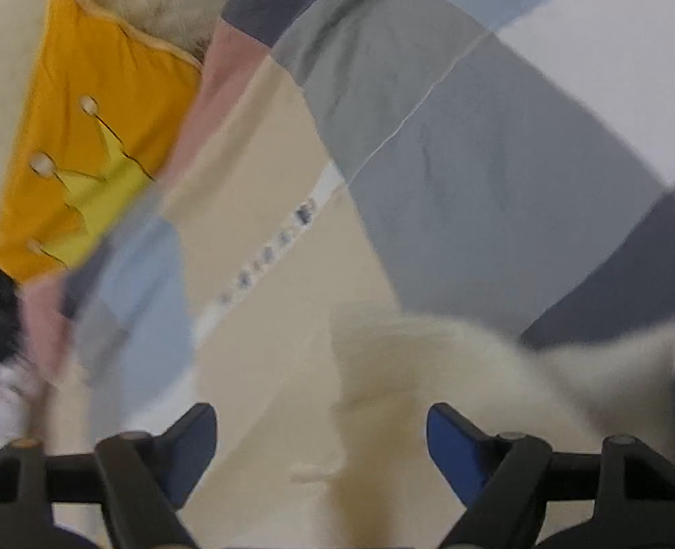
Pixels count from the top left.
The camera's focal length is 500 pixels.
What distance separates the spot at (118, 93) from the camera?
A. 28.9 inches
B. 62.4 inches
A
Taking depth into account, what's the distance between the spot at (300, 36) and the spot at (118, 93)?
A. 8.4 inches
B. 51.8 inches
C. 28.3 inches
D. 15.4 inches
D
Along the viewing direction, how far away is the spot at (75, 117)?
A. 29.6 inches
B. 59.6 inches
A
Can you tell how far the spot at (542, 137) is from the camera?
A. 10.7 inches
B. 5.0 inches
A
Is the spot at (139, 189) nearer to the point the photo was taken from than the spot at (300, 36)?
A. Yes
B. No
B
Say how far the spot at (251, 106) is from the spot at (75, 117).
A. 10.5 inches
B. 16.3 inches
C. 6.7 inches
B
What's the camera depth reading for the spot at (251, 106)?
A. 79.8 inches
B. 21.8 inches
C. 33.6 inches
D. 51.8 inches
B
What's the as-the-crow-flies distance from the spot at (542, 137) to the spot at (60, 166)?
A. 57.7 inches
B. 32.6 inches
B
